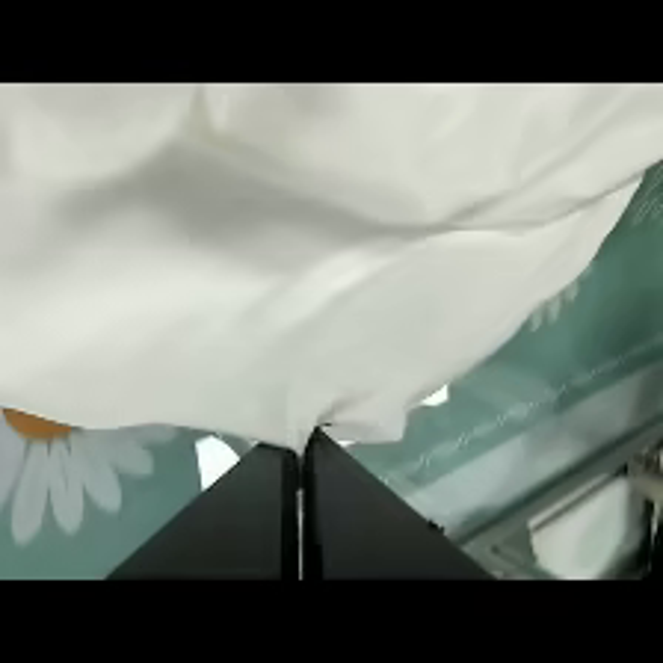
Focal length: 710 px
How far from the camera would you say the point at (190,478) is? In millimeters, please. Tell me briefly.
=> Around 349 millimeters.
What distance separates the point at (575,318) from the camera? In millimeters, please. Tell me briefly.
=> Somewhere near 501 millimeters.
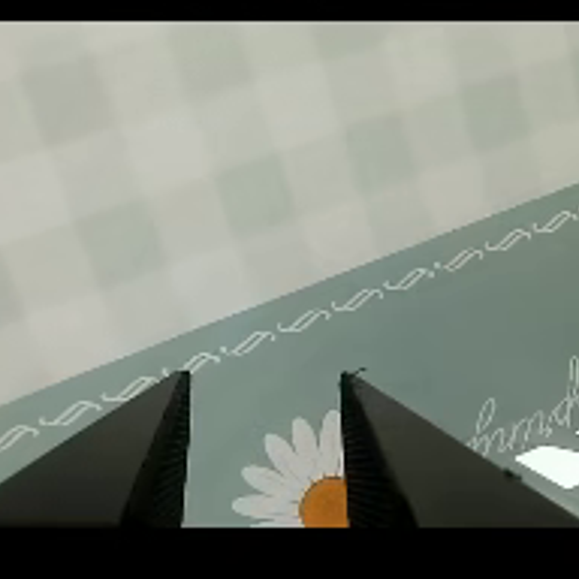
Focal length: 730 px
How far from the camera would you say the point at (291,194) is? In millimeters, please. Tell me briefly.
=> Around 404 millimeters.
What distance separates the point at (333,363) from the camera? In millimeters, please. Tell me briefly.
=> Somewhere near 420 millimeters.
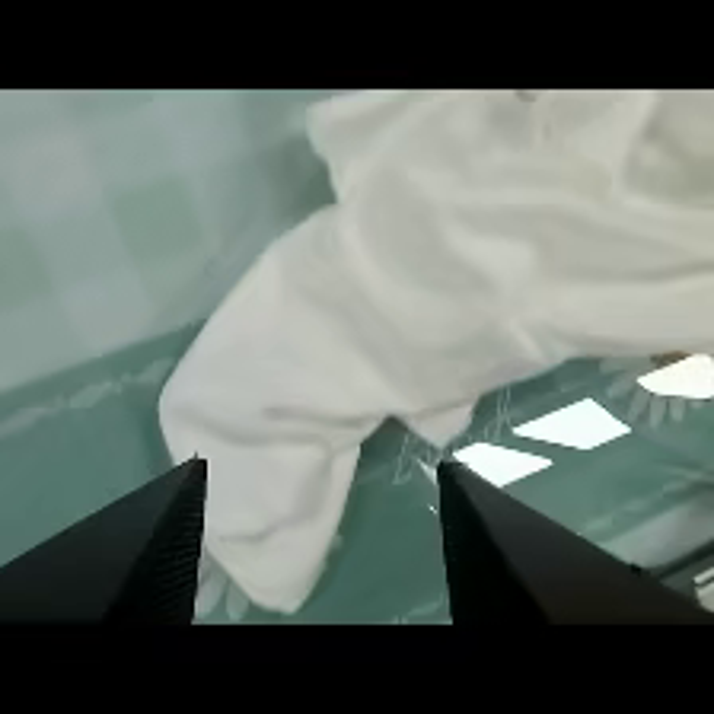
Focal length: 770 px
How far from the camera would you say the point at (247,549) is? In millimeters, please. Tell me briefly.
=> Around 432 millimeters.
What distance separates the point at (537,355) from the camera? In millimeters, please. Tell me briefly.
=> Somewhere near 476 millimeters.
